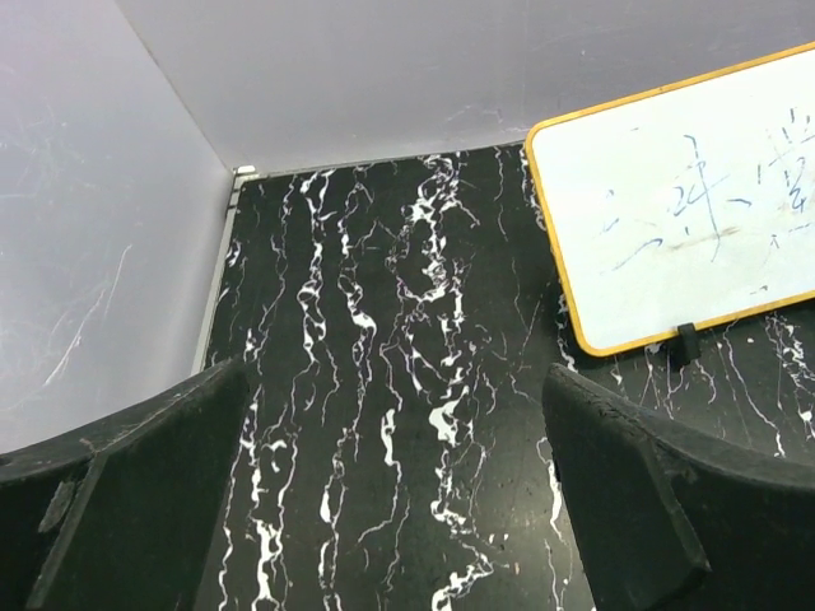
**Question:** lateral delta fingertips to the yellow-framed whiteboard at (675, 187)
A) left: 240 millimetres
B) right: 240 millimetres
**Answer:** B) right: 240 millimetres

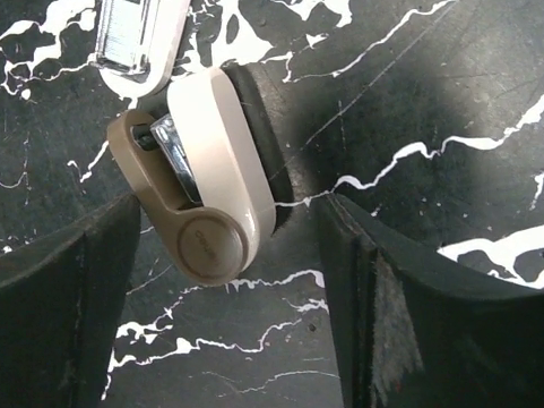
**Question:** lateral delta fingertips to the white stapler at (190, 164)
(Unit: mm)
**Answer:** left: 12 millimetres

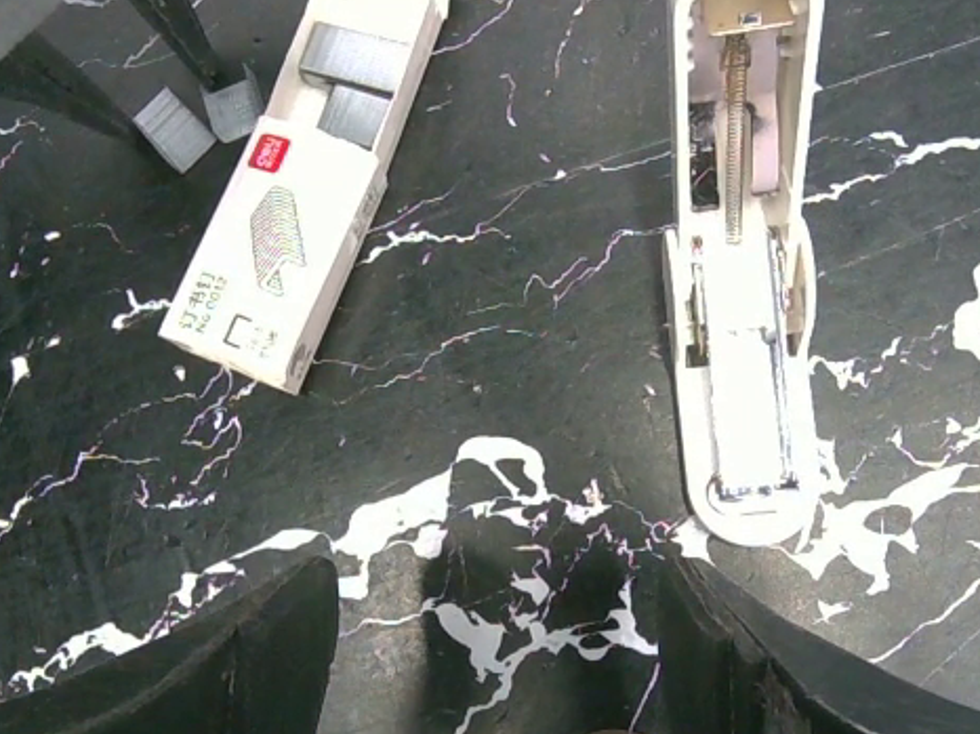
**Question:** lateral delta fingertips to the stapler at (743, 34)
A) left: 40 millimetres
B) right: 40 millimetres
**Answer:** B) right: 40 millimetres

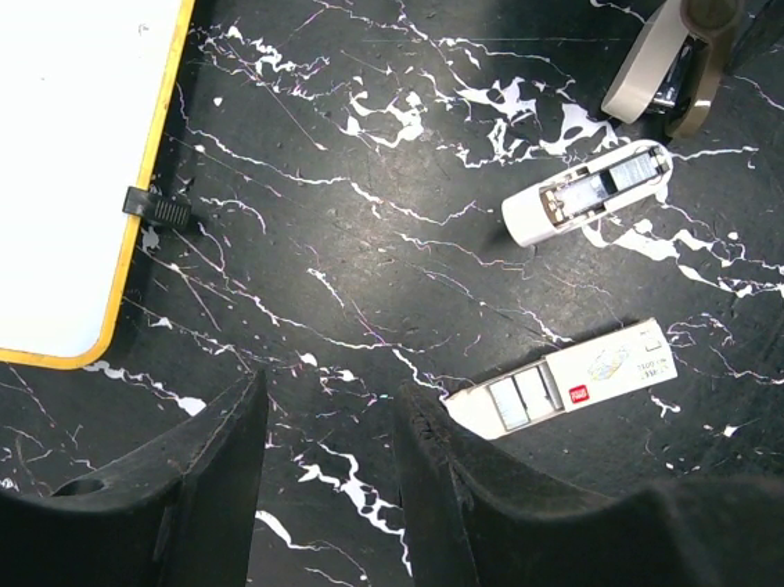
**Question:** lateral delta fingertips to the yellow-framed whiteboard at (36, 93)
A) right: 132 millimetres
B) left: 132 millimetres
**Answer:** B) left: 132 millimetres

